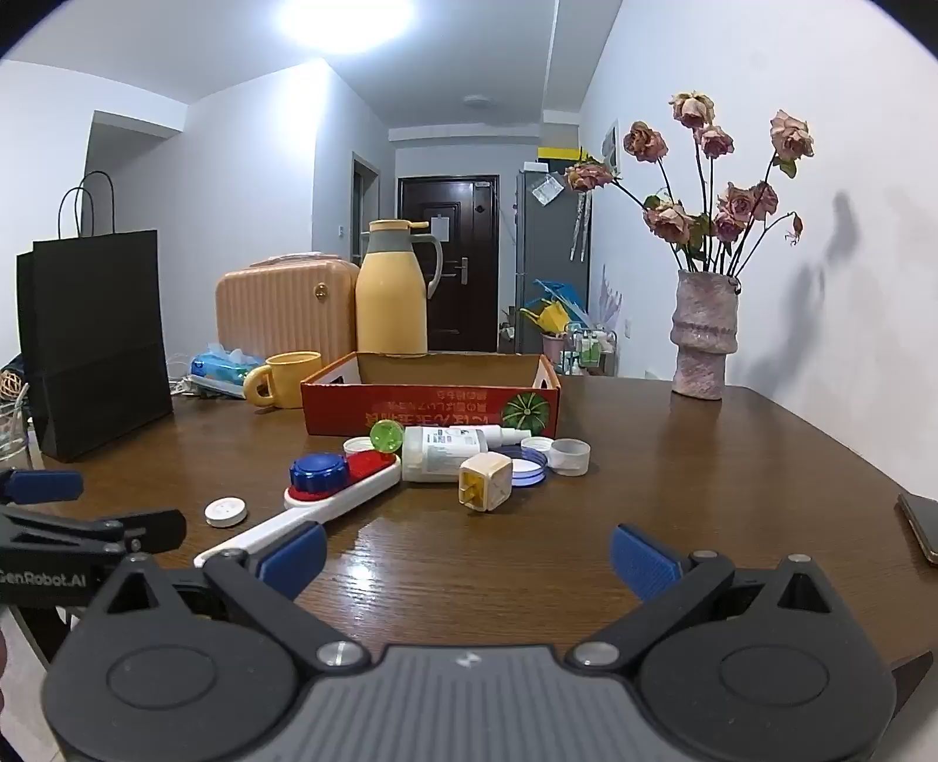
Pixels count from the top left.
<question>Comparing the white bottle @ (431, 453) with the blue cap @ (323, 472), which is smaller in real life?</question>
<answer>The blue cap.</answer>
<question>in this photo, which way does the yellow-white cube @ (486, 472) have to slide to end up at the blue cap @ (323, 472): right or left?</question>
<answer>Left.</answer>
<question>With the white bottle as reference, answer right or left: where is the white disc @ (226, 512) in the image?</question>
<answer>Left.</answer>
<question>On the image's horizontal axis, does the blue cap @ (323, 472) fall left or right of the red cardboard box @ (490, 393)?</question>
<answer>Left.</answer>
